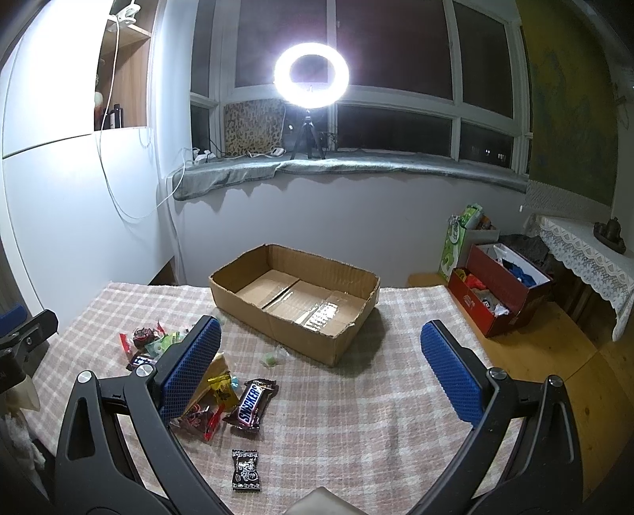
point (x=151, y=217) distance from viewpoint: 72 centimeters
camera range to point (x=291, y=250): 49 centimeters
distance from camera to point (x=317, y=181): 79 centimeters
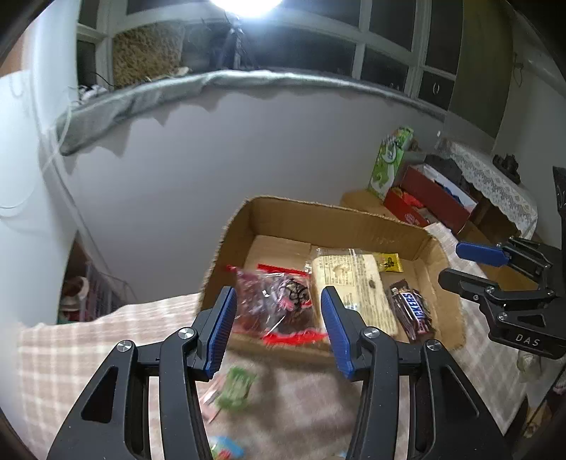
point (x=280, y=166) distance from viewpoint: 63 centimeters
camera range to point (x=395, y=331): 17 centimeters
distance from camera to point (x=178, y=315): 21 centimeters
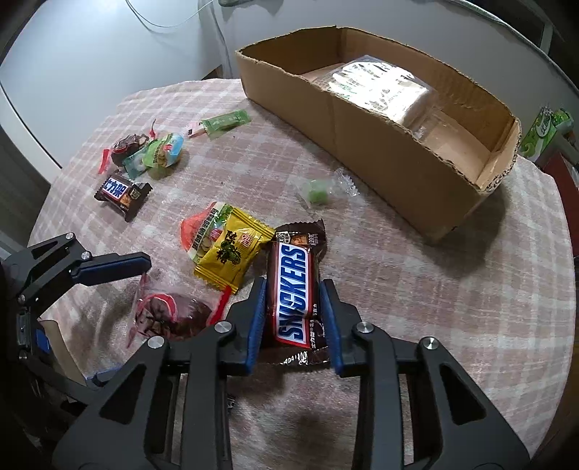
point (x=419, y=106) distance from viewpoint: 15 centimeters
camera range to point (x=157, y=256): 14 centimeters
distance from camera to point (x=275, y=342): 10 centimeters
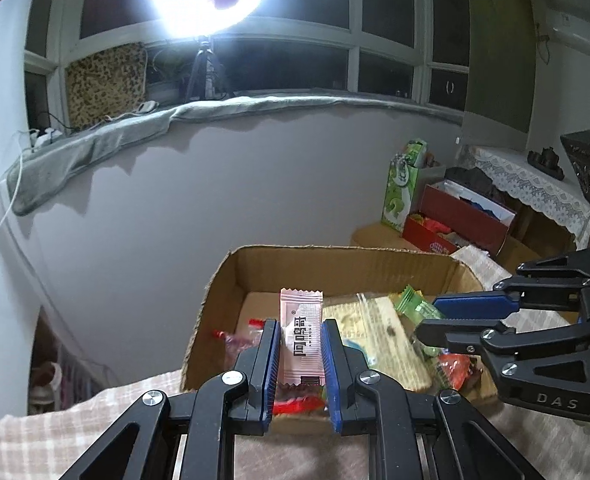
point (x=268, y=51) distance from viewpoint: 110 centimeters
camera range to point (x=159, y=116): 43 centimeters
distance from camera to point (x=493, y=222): 61 centimeters
